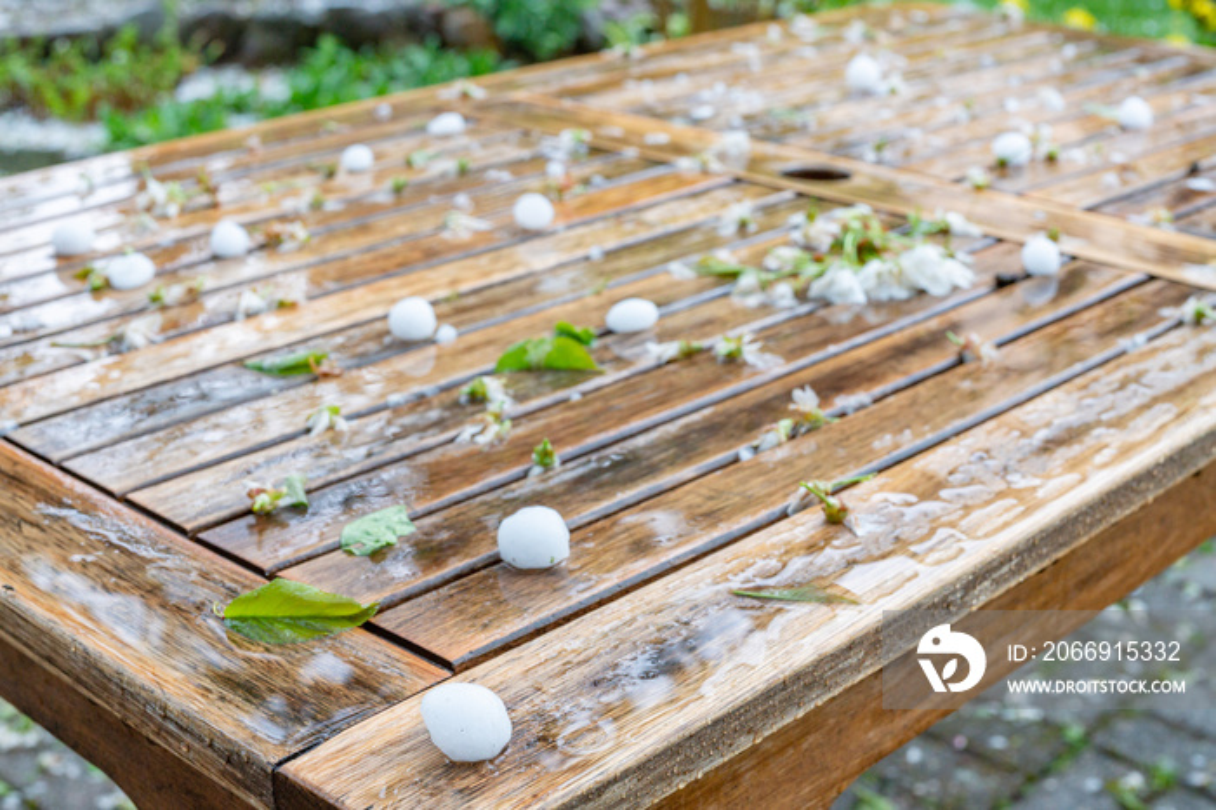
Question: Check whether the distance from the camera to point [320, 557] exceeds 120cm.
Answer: Nope

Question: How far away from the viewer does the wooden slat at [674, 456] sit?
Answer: 83cm

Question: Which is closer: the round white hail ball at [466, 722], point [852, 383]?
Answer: The round white hail ball at [466, 722]

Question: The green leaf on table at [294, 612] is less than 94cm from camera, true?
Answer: Yep

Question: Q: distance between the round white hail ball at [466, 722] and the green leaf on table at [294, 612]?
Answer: 11cm

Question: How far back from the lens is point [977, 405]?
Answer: 87cm

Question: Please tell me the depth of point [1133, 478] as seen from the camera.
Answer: 80cm

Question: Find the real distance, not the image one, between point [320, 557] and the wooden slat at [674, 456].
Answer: 16cm

